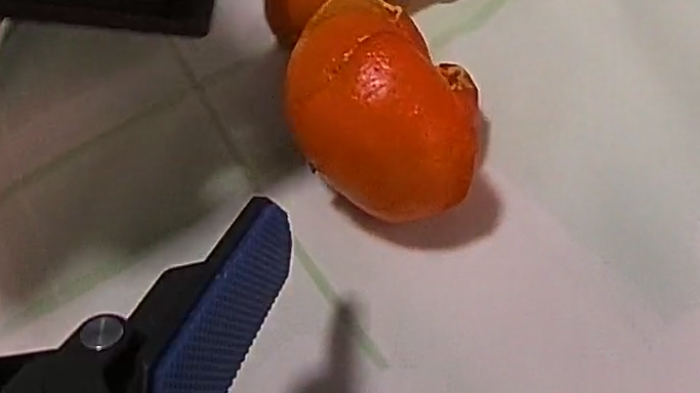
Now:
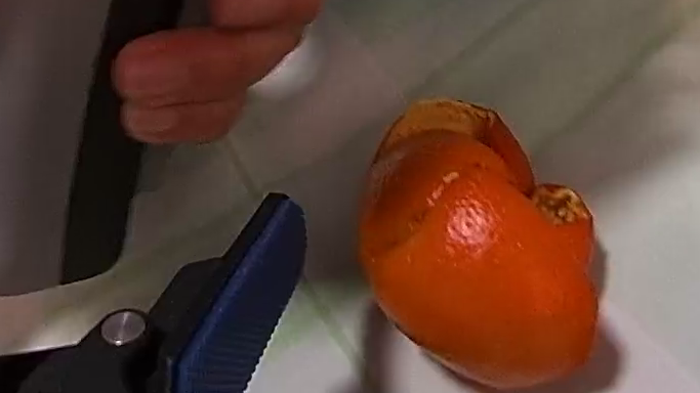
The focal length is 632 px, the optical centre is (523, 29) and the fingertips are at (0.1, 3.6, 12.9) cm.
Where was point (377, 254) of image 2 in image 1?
[300, 101]
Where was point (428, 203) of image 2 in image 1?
[344, 58]
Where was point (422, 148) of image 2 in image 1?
[341, 18]
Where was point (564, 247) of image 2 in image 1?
[452, 106]
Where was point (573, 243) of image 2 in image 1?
[460, 105]
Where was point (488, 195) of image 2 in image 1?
[393, 54]
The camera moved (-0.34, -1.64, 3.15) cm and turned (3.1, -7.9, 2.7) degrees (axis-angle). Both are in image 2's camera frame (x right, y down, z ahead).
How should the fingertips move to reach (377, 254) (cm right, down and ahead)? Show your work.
Same point in image 1: (300, 101)
Lens distortion: too large to triangulate
Depth by eye ≈ 11.2 cm
Right of the camera ≈ -2.8 cm
Down from the camera ≈ 4.3 cm
From the fingertips = (right, down, depth) − fingertips = (-2.8, 4.3, 11.2) − (0.1, 3.6, 12.9) = (-2.9, 0.7, -1.7) cm
Would the fingertips close on that exact spot? maybe
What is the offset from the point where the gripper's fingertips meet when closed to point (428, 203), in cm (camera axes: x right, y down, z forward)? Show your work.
Same point in image 1: (344, 58)
Lens distortion: small
Corrected for the turn = (344, 58) rotated by (-3.1, 7.9, -2.7) degrees = (437, 97)
Parallax in y = 97 − 203 = -106 px
Pixels from centre = 97 − 29 = 68 px
Depth = (focal length × move down − pixels from centre × move ahead) ÷ parallax = (632 × (-1.64) − 68 × 3.15) ÷ (-106) = (-1036.48 − 214.2) ÷ (-106) = -1250.68 ÷ (-106) = 11.8 cm
Right of the camera ≈ -1.8 cm
Down from the camera ≈ 3.4 cm
From the fingertips = (right, down, depth) − fingertips = (-1.8, 3.4, 11.8) − (0.1, 3.6, 12.9) = (-1.9, -0.2, -1.1) cm
Would the fingertips close on that exact spot? yes
